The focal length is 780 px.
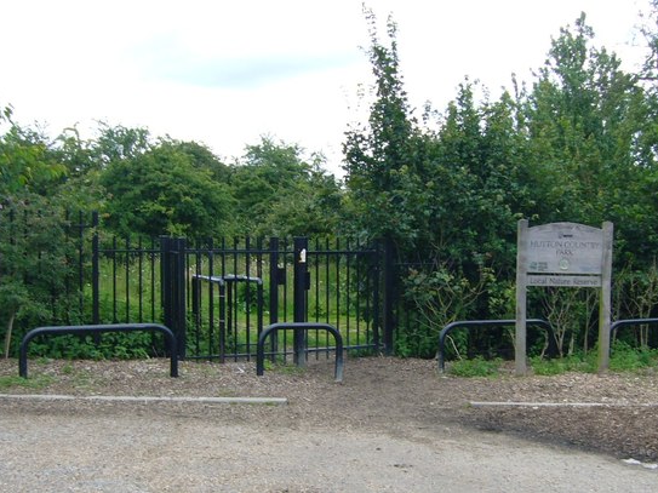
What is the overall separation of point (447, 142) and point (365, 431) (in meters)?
6.04

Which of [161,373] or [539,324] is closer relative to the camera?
[161,373]

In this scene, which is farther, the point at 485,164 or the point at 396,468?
the point at 485,164

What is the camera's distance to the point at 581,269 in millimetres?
9278

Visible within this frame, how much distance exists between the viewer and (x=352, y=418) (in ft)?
23.4

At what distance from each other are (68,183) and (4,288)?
3.96 meters

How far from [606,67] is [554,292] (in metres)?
17.1

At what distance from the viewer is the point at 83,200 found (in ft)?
36.3

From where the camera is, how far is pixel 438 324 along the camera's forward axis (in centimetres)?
1103

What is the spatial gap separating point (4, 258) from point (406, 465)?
18.7 feet

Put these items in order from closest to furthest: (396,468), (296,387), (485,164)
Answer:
(396,468)
(296,387)
(485,164)

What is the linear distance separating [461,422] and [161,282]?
4.76m

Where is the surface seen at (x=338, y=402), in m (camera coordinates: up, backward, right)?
(-1.56, -7.77, 0.10)

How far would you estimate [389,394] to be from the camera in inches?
324

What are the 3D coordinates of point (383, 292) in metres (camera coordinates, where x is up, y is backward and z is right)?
(-0.65, -10.99, 0.77)

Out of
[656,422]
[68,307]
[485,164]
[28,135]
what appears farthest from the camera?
[28,135]

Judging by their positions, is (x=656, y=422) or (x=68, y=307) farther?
(x=68, y=307)

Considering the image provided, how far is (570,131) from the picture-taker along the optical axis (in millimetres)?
14681

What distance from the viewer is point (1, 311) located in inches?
367

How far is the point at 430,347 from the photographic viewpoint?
36.4 ft

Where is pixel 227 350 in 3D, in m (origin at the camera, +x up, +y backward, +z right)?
(-1.43, -10.68, -1.39)

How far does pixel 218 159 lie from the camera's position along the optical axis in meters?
42.2

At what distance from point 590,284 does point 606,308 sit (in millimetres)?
364
